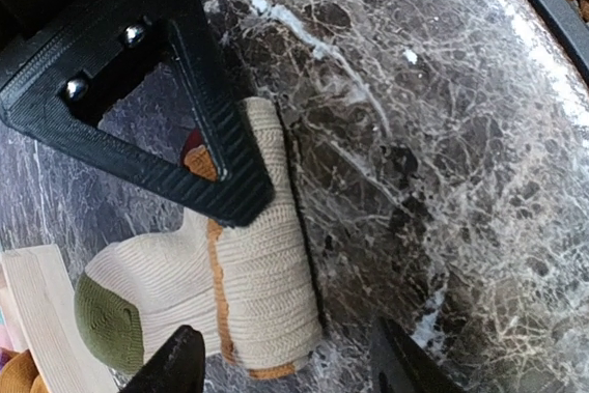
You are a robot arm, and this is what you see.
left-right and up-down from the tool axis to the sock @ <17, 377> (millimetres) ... left by 191, then down by 130
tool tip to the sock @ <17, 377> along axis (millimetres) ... 26
